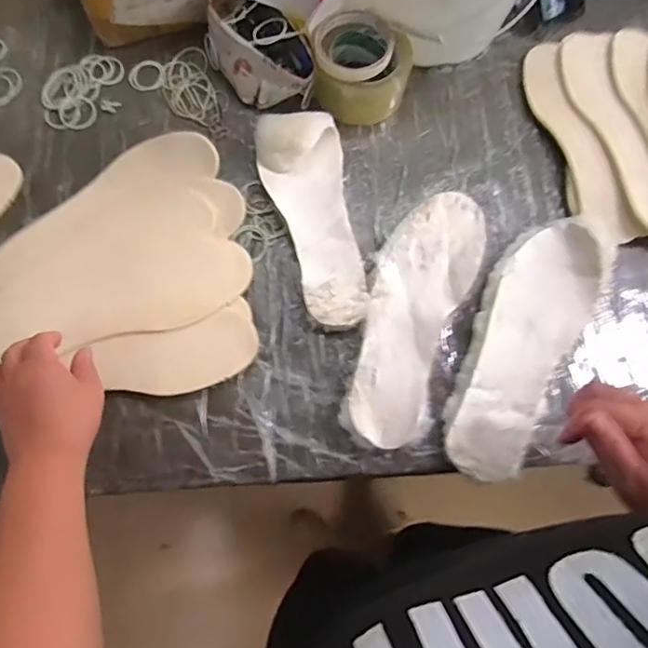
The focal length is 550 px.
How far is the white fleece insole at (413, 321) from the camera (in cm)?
55.4
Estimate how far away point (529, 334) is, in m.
0.52
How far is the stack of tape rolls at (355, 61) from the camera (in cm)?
63.8
